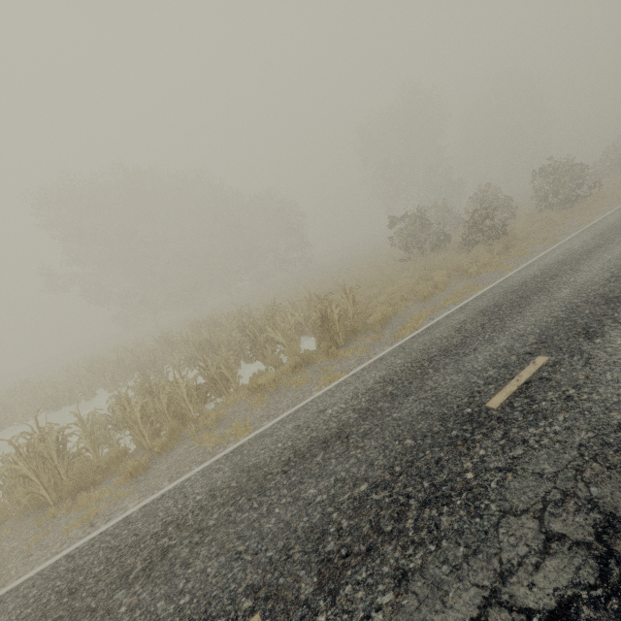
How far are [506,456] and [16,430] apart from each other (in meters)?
24.0

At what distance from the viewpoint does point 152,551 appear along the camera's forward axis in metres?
4.48

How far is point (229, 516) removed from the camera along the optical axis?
4598 mm

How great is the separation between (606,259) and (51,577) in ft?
47.9

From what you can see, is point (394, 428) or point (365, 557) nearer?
point (365, 557)

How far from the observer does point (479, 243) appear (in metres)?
19.4

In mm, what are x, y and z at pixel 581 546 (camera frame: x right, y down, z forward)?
(2446, 2131, 2801)

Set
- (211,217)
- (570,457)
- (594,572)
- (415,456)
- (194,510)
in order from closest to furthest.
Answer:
(594,572)
(570,457)
(415,456)
(194,510)
(211,217)

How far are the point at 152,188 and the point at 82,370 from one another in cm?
2230

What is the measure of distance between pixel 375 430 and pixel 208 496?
3040 millimetres

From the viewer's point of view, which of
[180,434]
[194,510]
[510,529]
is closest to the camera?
[510,529]

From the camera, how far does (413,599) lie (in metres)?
2.84

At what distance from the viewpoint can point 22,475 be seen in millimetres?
6832

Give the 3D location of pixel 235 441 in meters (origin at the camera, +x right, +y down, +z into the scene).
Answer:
(-1.71, 2.97, 7.06)

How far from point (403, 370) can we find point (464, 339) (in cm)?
178

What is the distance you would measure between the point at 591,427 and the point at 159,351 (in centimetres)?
1807

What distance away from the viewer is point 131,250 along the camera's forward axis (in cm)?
2822

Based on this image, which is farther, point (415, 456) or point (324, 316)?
point (324, 316)

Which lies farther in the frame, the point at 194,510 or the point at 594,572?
the point at 194,510

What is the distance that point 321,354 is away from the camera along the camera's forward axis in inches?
408
